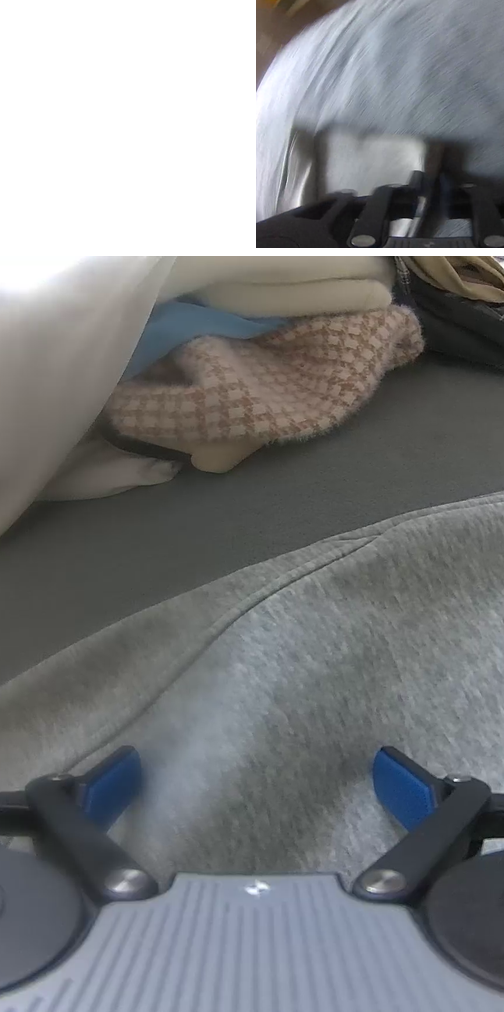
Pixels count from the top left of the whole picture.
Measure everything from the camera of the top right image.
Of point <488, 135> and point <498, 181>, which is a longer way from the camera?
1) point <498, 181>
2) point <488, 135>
2
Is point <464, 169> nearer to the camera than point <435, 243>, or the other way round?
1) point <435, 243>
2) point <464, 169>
1
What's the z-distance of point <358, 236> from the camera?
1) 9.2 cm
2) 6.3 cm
2
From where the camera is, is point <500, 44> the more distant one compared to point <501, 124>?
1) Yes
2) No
1
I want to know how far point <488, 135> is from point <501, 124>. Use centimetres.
1.3 cm
